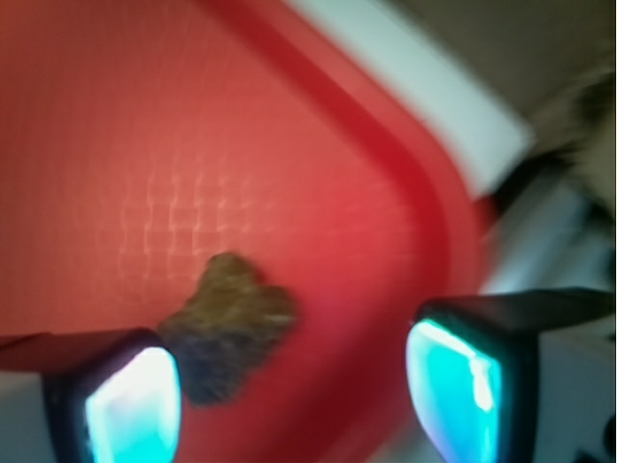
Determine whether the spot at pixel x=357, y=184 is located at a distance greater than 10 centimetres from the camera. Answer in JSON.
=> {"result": true}
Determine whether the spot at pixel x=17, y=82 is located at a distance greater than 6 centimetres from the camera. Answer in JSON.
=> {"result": true}
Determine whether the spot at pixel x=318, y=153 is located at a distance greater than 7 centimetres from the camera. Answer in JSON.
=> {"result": true}
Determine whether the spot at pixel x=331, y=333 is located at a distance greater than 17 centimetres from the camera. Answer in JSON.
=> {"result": false}
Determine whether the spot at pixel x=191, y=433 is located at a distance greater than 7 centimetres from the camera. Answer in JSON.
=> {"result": true}
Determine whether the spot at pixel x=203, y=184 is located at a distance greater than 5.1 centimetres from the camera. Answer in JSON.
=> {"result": true}
